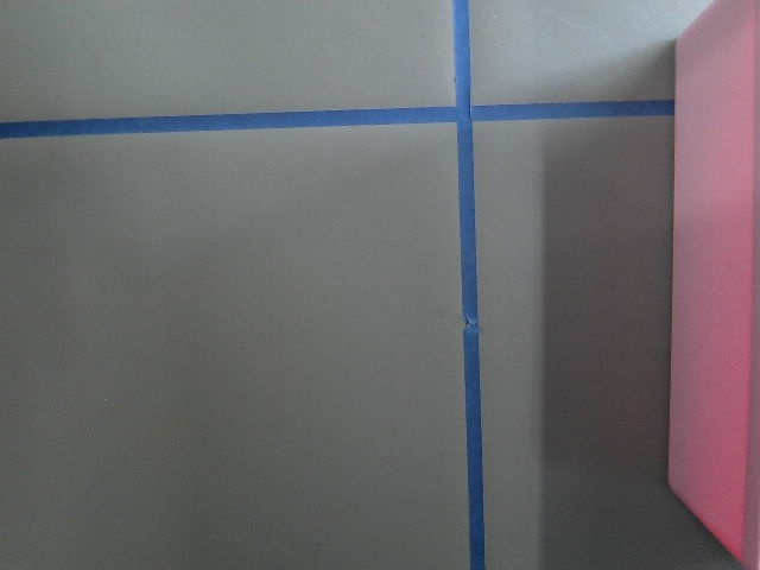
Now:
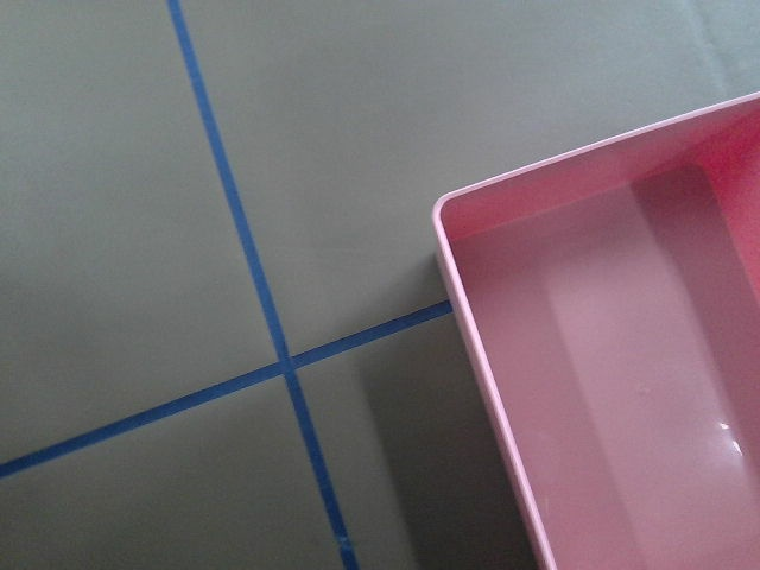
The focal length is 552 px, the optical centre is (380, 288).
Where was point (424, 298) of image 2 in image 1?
[644, 89]
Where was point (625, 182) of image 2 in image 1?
out of view
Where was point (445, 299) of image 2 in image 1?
[669, 99]
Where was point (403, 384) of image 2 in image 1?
[588, 176]
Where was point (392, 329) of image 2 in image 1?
[596, 111]
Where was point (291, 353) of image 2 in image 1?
[473, 101]
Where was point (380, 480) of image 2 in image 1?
[529, 272]
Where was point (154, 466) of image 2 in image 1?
[283, 179]
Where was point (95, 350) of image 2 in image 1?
[247, 25]
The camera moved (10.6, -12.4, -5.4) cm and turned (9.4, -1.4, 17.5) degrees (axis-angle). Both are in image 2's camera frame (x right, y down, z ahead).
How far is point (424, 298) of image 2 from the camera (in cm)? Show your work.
Same point in image 1: (644, 89)
Lens distortion: small
With the camera's turn undone = (644, 89) rotated by (-9.4, 1.4, -17.5) degrees = (590, 116)
Shift in y = 116 − 298 = -182 px
Pixels from centre = 116 − 288 = -172 px
Depth = (focal length × move down − pixels from centre × move ahead) ÷ shift = (552 × (-12.4) − (-172) × (-5.4)) ÷ (-182) = (-6844.8 − 928.8) ÷ (-182) = -7773.6 ÷ (-182) = 42.7 cm
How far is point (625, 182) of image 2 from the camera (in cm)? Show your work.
Same point in image 1: out of view, so can't triangulate
Depth ≈ 42.6 cm
